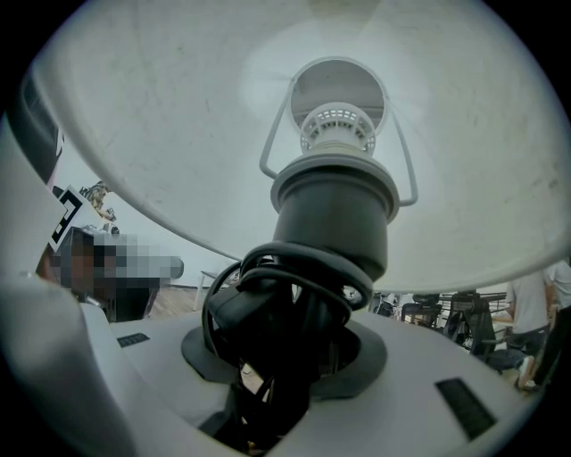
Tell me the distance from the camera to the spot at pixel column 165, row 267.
Roughly 2.41 m
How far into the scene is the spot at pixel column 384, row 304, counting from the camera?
Roughly 1.92 m
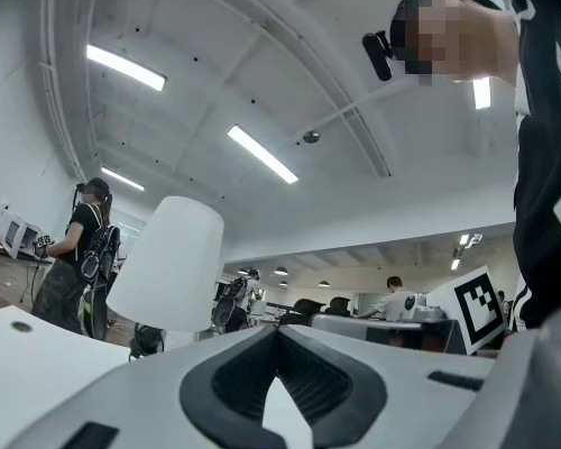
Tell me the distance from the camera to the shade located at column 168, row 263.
Roughly 0.18 m
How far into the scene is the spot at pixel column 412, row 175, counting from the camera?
Roughly 2.48 m
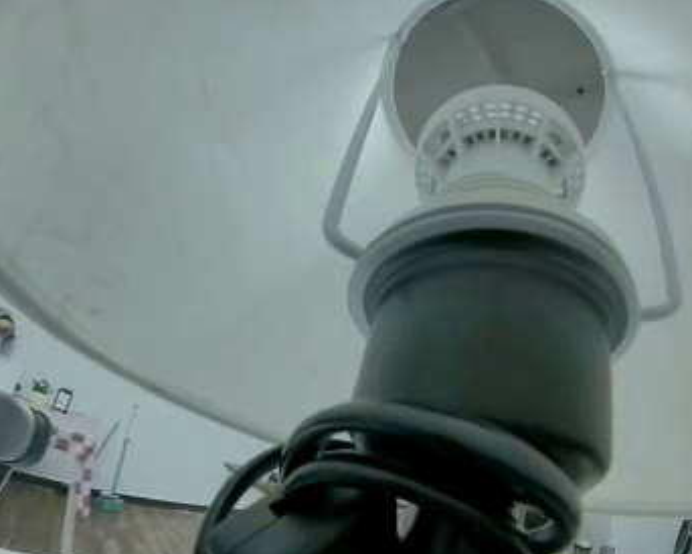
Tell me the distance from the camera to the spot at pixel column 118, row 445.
Roughly 2.16 m
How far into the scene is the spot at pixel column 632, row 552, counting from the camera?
Roughly 1.87 m
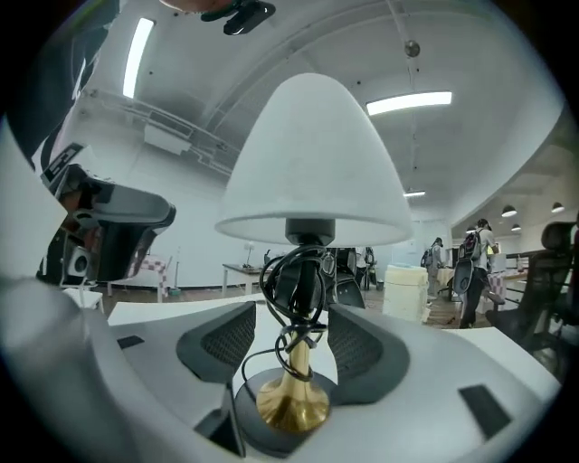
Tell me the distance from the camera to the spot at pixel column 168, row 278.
Roughly 2.13 m
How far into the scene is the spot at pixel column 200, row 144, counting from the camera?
Roughly 2.19 m
